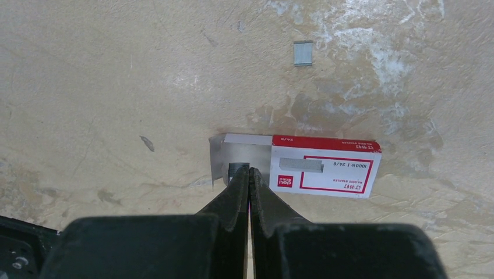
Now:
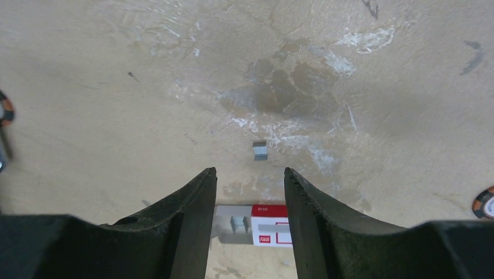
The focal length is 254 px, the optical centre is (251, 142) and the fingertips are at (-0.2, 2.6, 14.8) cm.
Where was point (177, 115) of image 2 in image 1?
[191, 1]
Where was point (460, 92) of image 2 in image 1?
out of view
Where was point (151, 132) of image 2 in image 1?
[155, 29]
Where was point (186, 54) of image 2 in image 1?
out of view
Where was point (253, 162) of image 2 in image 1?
[291, 74]
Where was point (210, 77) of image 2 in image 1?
out of view
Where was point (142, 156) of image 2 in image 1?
[142, 67]
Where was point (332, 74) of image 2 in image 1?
out of view
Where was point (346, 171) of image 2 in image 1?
[417, 87]
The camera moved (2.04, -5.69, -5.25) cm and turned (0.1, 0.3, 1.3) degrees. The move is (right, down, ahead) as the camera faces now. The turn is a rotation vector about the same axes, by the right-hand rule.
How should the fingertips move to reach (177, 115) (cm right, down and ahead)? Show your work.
In image 1: (191, 1)
Lens distortion: small
Corrected for the turn = (191, 1) rotated by (-0.1, -0.3, -1.3) degrees = (186, 3)
Disparity in y = 3 - 115 = -112 px
Pixels from centre = 3 - 142 = -139 px
Depth = (focal length * move down - pixels from centre * move ahead) / disparity = (254 * (-5.69) - (-139) * (-5.25)) / (-112) = (-1445.26 - 729.75) / (-112) = -2175.01 / (-112) = 19.4 cm
Right of the camera = (x - centre x) * depth / focal length = (177 - 251) * 19.4 / 254 = -5.7 cm
Down from the camera = (y - centre y) * depth / focal length = (115 - 142) * 19.4 / 254 = -2.1 cm
From the fingertips = (right, down, depth) - fingertips = (-5.7, -2.1, 19.4) - (-0.2, 2.6, 14.8) = (-5.5, -4.7, 4.6) cm
If I closed now, would that point be between the fingertips? no
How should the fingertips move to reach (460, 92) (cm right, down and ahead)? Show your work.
In image 1: out of view, so can't triangulate
Depth ~ 16.0 cm
Right of the camera ~ 13.4 cm
Down from the camera ~ -3.3 cm
From the fingertips = (right, down, depth) - fingertips = (13.4, -3.3, 16.0) - (-0.2, 2.6, 14.8) = (13.6, -5.9, 1.2) cm
If I closed now, would that point be between the fingertips? no
